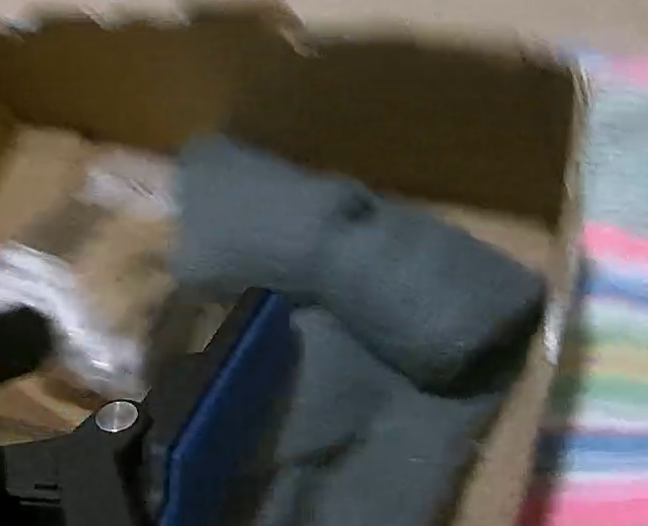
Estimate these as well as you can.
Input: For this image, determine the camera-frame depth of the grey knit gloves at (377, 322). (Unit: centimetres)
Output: It's 13.8cm away.
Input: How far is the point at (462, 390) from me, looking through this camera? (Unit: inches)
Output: 5.5in or so.
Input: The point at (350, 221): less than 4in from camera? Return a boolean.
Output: false
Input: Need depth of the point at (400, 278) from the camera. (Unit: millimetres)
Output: 138mm.
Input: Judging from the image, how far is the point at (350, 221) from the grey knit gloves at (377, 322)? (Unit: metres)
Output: Straight line: 0.027m.
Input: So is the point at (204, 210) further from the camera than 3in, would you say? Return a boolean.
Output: true
